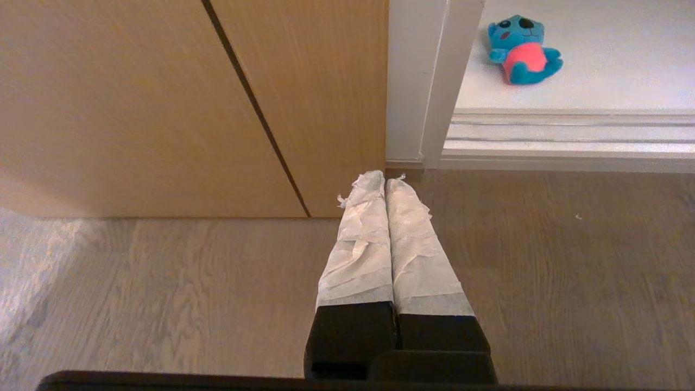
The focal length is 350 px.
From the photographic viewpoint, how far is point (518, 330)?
2.174 ft

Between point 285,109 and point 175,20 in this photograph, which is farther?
point 285,109

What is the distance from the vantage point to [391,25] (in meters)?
0.450

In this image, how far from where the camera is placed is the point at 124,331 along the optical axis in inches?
28.35

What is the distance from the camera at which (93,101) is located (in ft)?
1.409

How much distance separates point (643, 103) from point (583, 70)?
0.140 meters

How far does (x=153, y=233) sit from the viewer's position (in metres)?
0.803

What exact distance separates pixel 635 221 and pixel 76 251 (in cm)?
123.0

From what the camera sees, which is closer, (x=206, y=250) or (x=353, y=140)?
(x=353, y=140)

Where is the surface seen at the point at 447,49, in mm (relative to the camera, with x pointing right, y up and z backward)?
(142, 215, -500)

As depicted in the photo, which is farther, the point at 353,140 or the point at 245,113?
the point at 353,140

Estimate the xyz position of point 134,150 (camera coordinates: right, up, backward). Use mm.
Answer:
(-324, 76, -531)

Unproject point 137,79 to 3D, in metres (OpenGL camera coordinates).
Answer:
(-0.236, 0.135, -0.392)

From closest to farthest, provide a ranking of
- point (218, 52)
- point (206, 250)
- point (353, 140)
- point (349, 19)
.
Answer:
point (349, 19) → point (218, 52) → point (353, 140) → point (206, 250)

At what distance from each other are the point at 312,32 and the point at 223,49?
93mm

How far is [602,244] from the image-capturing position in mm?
719

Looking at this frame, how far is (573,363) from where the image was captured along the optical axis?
634 mm

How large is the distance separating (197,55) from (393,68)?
277 mm

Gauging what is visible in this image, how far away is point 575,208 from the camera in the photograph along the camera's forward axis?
2.475ft

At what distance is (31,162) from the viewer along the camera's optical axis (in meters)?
0.574

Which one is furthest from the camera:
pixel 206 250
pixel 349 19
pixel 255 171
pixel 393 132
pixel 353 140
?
pixel 206 250

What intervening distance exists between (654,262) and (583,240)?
13.3 cm

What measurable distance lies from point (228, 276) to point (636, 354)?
0.794m
